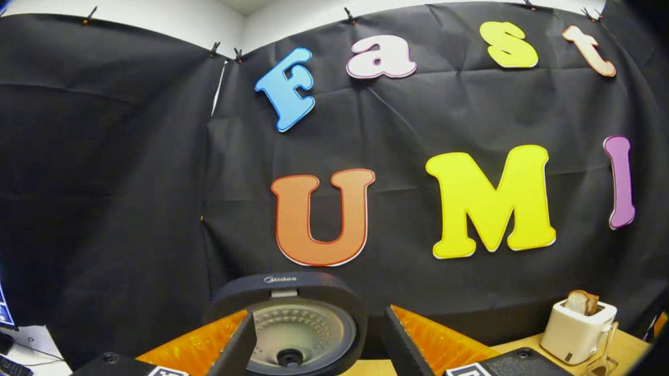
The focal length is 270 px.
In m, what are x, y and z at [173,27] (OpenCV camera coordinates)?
(-0.938, -1.116, 1.042)

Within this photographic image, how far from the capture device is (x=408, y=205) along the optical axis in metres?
0.618

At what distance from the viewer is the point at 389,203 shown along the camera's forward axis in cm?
63.8

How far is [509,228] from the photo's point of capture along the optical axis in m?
0.501

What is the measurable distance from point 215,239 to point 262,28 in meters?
1.612

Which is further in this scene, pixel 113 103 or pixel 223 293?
pixel 113 103

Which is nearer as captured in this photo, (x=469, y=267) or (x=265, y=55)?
(x=469, y=267)

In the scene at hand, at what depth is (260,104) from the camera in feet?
2.876

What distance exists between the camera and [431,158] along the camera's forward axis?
60.8 cm

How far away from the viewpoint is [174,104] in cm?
77.5

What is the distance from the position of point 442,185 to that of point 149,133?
897 mm

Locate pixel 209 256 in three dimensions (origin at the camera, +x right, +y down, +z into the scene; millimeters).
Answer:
(-409, 253, 761)

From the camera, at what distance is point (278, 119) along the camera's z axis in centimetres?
83.4

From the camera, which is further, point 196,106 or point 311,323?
point 196,106

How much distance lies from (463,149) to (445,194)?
13.8 centimetres

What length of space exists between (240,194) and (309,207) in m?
0.242

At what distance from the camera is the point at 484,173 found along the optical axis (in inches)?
21.48

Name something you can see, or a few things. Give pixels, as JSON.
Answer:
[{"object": "toaster", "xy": [577, 330]}]
